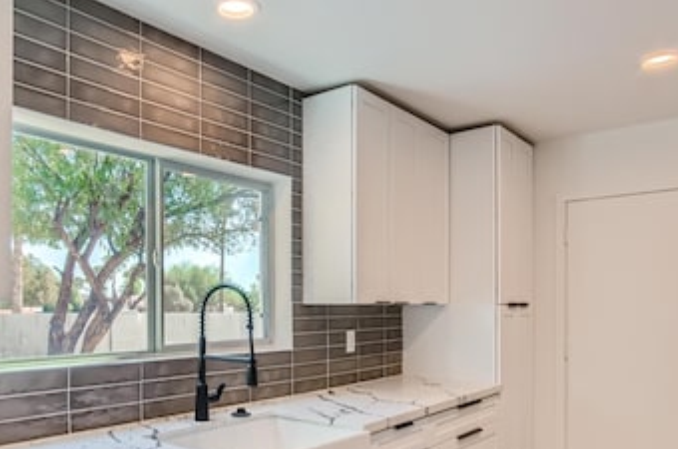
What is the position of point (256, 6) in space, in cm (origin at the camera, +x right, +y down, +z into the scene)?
(-31, -78, 231)

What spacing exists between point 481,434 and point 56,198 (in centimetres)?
249

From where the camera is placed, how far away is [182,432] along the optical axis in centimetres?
218

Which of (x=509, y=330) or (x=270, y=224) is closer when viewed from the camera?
(x=270, y=224)

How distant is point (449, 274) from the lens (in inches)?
153

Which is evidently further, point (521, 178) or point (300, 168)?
point (521, 178)

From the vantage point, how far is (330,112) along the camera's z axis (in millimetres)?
3154

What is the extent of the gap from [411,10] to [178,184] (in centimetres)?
115

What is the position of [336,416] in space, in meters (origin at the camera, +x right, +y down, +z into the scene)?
(-0.02, 0.81, 2.58)

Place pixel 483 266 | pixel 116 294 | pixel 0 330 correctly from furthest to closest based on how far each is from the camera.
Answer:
pixel 483 266 → pixel 116 294 → pixel 0 330

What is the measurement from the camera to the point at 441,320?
3.90 metres

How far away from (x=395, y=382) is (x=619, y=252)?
1.57 metres

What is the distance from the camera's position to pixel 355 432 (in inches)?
91.0

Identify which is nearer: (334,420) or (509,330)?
(334,420)

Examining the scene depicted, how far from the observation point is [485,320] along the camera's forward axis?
3.74m

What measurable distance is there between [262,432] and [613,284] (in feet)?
8.33

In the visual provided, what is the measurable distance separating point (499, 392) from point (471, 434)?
438 mm

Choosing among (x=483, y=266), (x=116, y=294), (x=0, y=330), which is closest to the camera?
(x=0, y=330)

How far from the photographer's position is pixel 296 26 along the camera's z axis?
2.49 metres

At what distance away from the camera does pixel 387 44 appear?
2698mm

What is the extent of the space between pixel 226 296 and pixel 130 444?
104 cm

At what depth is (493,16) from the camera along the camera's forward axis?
8.15 ft

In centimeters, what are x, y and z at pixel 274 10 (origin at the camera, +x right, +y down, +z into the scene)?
(-25, -77, 235)
